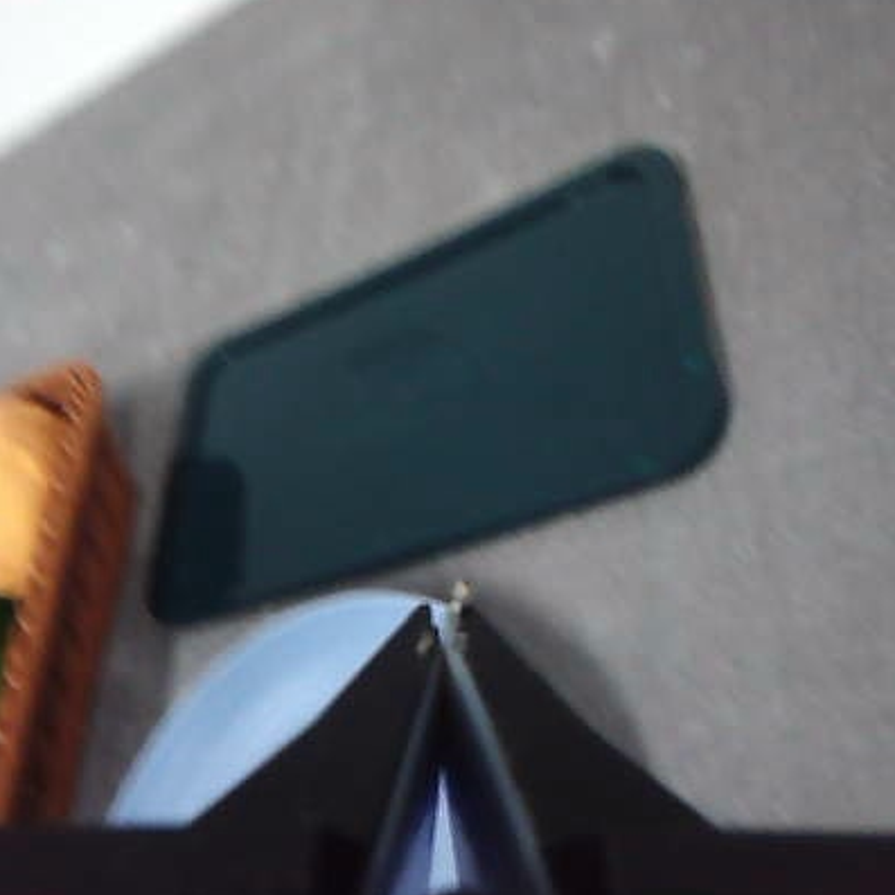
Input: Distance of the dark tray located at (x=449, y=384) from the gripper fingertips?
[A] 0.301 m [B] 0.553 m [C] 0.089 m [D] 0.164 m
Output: A
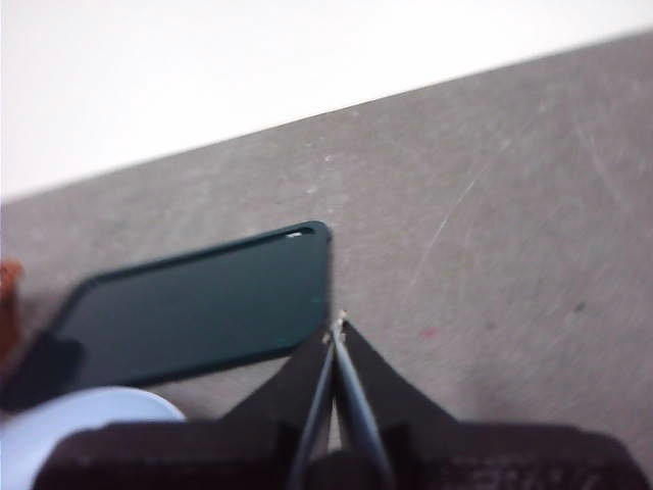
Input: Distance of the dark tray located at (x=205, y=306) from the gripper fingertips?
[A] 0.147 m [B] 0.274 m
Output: B
